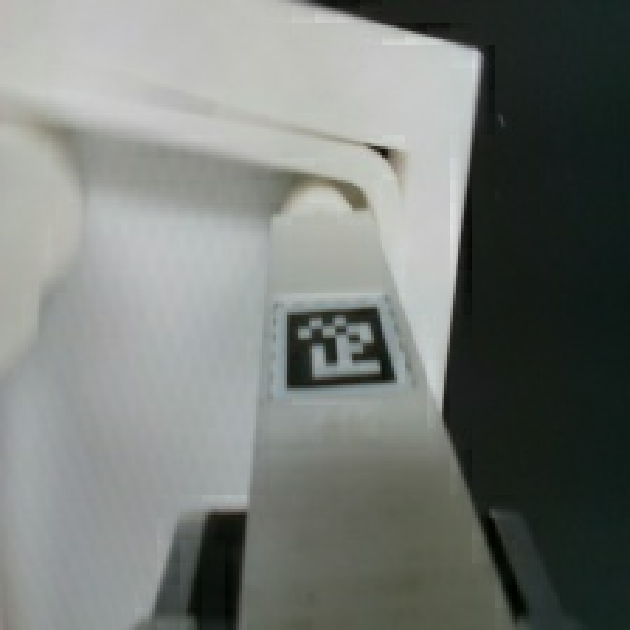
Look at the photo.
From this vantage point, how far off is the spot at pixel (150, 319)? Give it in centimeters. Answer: That's 17 centimeters.
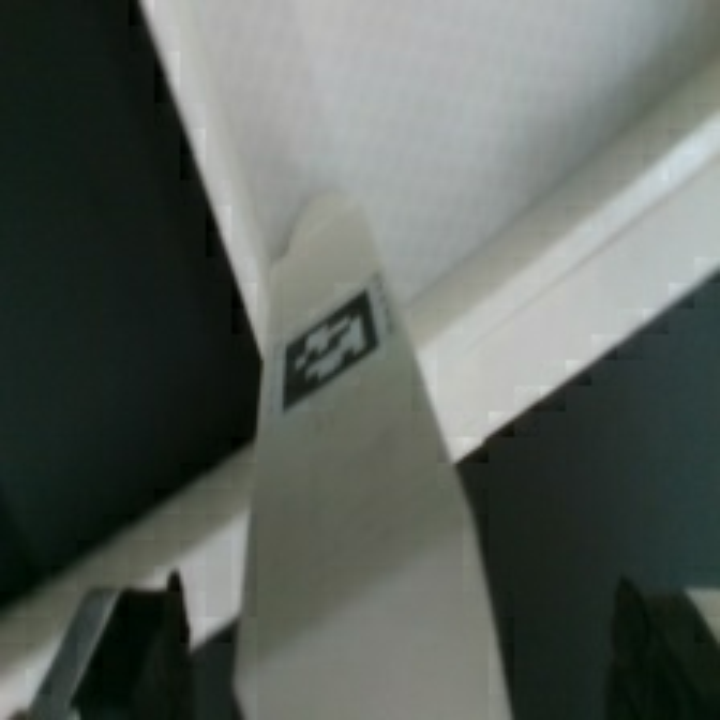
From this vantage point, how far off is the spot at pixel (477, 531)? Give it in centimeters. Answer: That's 22 centimeters.
